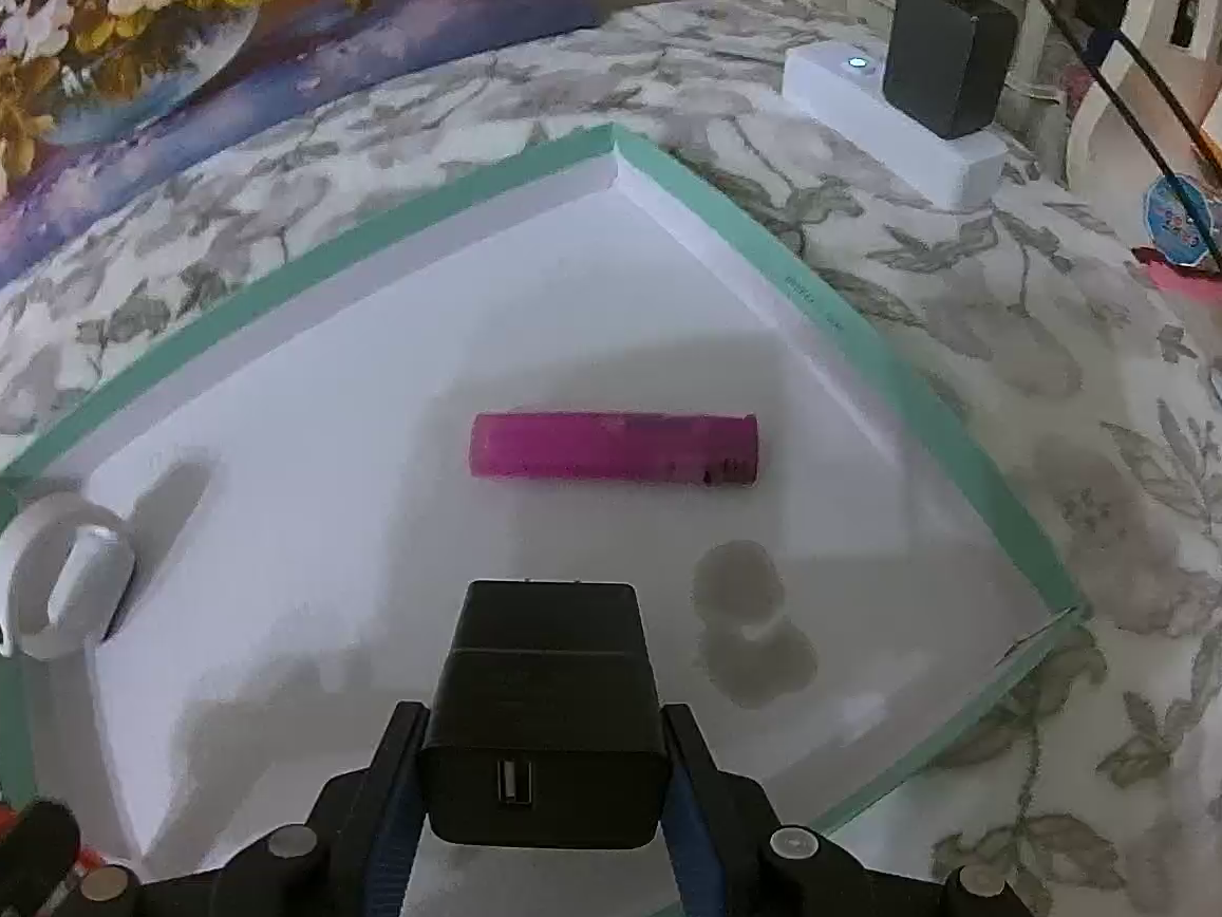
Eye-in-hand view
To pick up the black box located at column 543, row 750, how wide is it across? 0.038 m.
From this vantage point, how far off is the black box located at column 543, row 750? 0.097 m.
